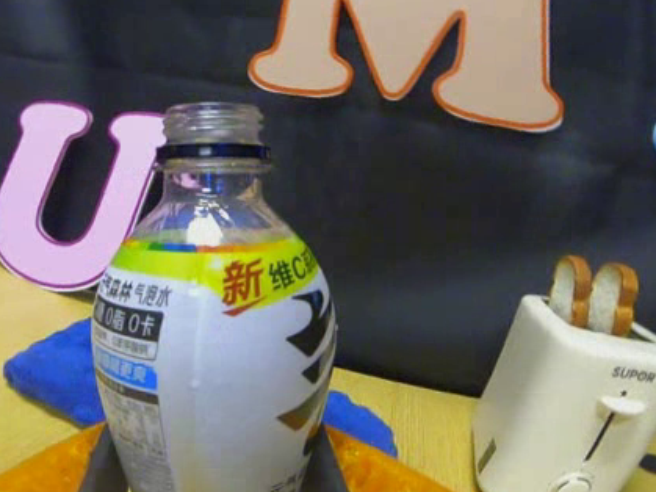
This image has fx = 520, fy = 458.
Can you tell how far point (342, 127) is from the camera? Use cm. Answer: 52.1 cm.
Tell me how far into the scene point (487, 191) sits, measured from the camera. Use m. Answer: 0.490 m.
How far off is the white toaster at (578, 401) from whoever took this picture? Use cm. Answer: 27.4 cm.
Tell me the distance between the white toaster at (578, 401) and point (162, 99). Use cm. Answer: 57.8 cm.
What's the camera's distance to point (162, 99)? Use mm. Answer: 582 mm.
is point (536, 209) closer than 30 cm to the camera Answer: No.
